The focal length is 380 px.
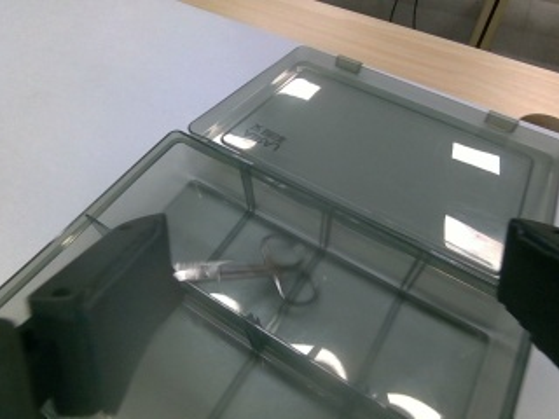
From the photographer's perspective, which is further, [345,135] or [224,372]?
[345,135]

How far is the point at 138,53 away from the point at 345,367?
28.4 centimetres

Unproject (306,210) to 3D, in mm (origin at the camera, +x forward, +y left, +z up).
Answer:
(201, -15, 0)

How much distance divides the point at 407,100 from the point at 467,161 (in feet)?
0.210

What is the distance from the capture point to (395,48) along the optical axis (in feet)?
1.139

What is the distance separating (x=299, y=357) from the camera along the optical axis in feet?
0.563

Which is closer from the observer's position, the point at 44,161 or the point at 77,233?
the point at 77,233

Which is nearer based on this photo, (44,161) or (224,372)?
(224,372)

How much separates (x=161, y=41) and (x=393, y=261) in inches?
10.53

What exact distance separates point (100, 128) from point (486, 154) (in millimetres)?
261

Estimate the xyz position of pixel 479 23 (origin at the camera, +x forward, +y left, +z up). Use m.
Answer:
(1.266, -0.692, 0.643)

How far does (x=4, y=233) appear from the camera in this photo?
0.226 metres

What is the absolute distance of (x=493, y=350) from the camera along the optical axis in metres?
0.176

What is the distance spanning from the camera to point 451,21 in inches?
56.94

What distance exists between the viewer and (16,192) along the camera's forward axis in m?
0.242

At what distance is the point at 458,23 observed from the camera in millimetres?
1437

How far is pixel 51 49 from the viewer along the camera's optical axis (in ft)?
1.063
